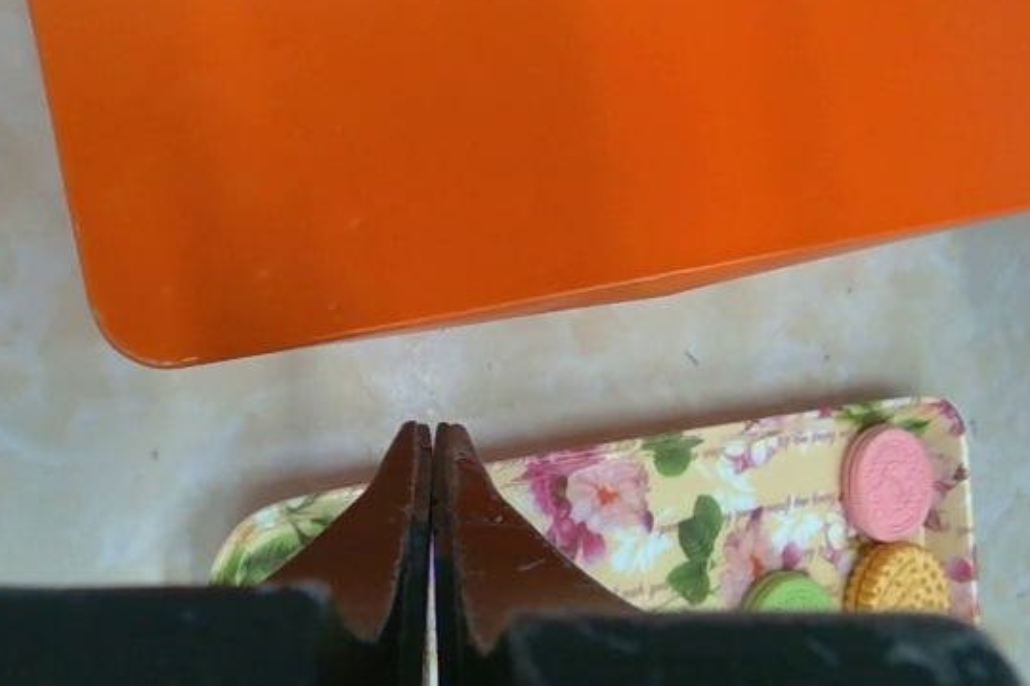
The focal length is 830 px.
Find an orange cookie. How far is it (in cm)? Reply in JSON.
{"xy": [895, 583], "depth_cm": 30.9}
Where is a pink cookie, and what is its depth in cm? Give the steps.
Location: (883, 465)
Opposite edges: (888, 427), (888, 541)
Size in the image = 541 - 427 = 114 px
Actual size ~ 4.4 cm
Depth = focal length * actual size / size in the image = 830 * 4.4 / 114 = 32.0 cm
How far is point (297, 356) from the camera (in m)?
0.233
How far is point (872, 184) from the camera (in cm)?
21.1
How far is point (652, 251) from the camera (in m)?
0.192
